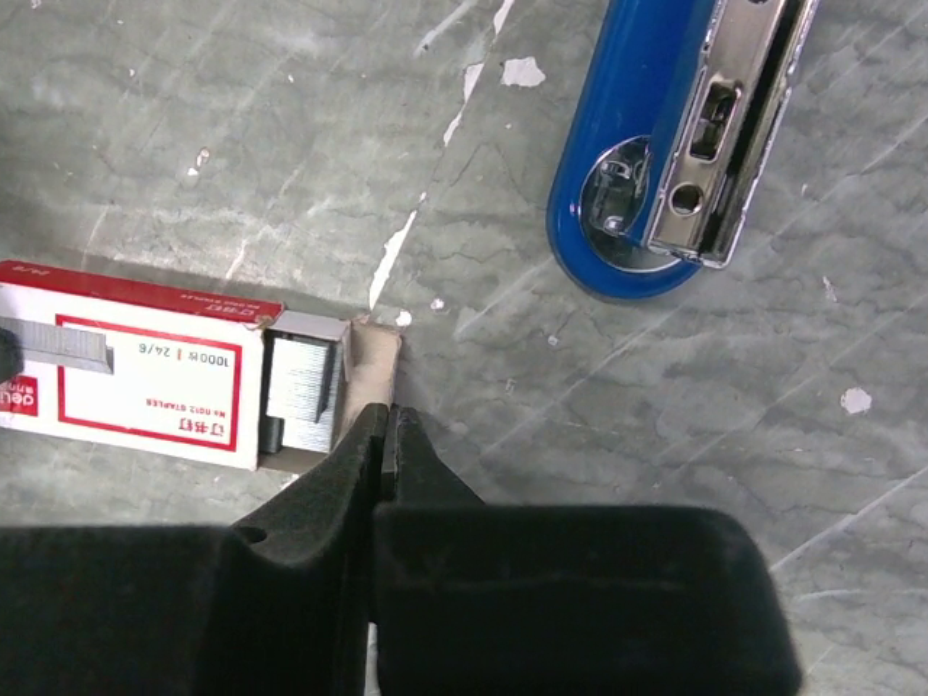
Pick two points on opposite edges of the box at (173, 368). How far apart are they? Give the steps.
Actual span ≈ 3.9 cm
Opposite edges: (159, 453), (186, 290)
Span in pixels = √((186 − 159)² + (453 − 290)²) = 165 px
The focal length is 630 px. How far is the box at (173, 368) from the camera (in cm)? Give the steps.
Distance from the camera = focal length × actual span / span in pixels = 630 × 3.9 / 165 = 14.9 cm
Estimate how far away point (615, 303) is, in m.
0.148
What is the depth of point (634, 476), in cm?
16.2
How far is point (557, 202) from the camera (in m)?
0.136
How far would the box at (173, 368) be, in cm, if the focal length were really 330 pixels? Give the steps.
Distance from the camera = focal length × actual span / span in pixels = 330 × 3.9 / 165 = 7.8 cm
